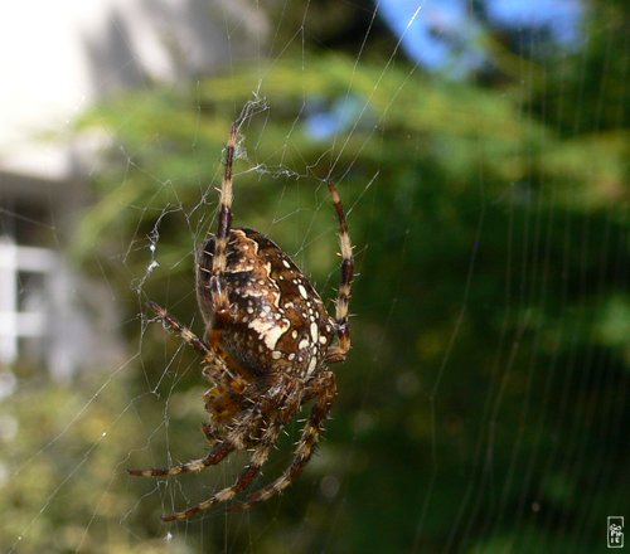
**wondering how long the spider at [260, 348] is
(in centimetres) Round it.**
4 cm

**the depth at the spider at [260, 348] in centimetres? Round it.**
11 cm

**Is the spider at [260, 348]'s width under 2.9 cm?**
Yes

